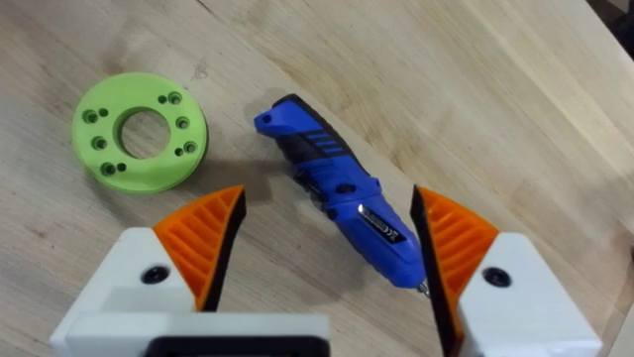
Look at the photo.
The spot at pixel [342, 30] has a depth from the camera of 296 mm.
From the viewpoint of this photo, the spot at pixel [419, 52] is 312 mm away.
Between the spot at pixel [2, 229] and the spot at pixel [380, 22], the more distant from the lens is the spot at pixel [380, 22].
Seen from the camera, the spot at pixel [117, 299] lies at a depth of 107 mm.
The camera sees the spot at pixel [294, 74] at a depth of 282 mm.
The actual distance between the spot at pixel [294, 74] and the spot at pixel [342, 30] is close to 57 mm.
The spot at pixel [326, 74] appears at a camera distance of 289 mm.
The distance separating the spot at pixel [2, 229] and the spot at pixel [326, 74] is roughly 241 mm.
